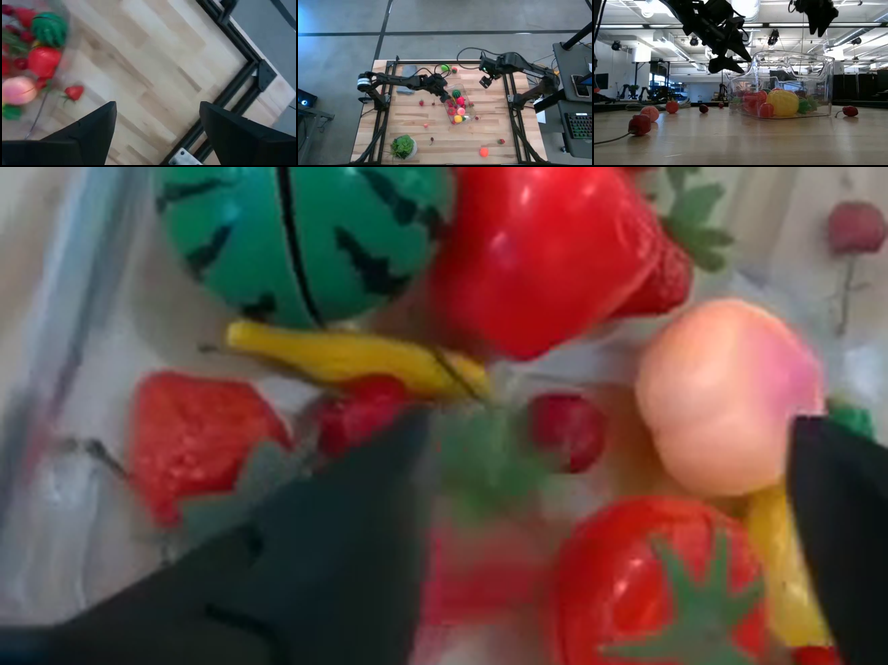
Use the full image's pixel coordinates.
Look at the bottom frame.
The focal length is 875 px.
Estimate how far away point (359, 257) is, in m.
0.173
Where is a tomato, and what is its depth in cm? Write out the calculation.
Position in the image: (677, 603)
Edges: (552, 613), (765, 613)
Apparent size = 765 - 552 = 213 px
True size: about 5.0 cm
Depth = focal length * true size / apparent size = 875 * 5.0 / 213 = 20.5 cm
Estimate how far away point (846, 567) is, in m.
0.090
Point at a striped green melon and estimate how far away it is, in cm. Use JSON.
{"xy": [305, 184], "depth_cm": 16.5}
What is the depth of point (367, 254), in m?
0.174
